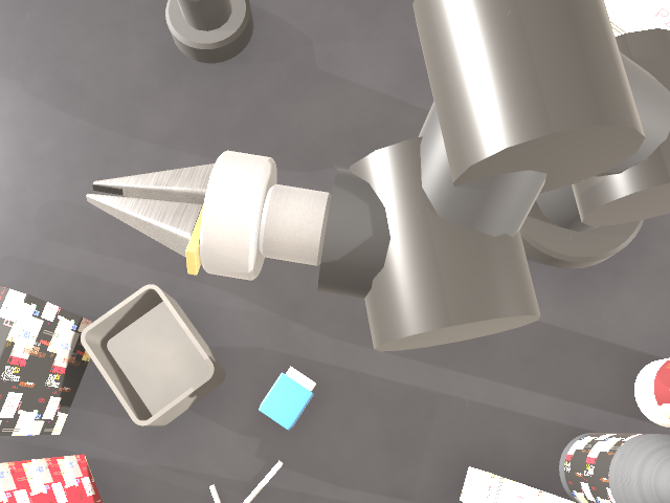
The camera sees the bin at (152,356) at a depth of 0.642 m.
Judging by eye, the surface at (320,212) is 0.422 m from the camera.
Seen from the camera, the plug at (288,397) lies at a depth of 0.626 m.
Straight-line distance, the plug at (288,397) to the bin at (152,356): 0.131 m.
Of the surface at (265,463) and the surface at (582,41), the more distant from the viewpoint is the surface at (265,463).
The camera sees the surface at (203,41) at a depth of 0.685 m.
Of the pair the surface at (172,198) and the surface at (464,352), the one farther out is the surface at (464,352).
The range from the camera to the surface at (224,484) is 0.618 m.
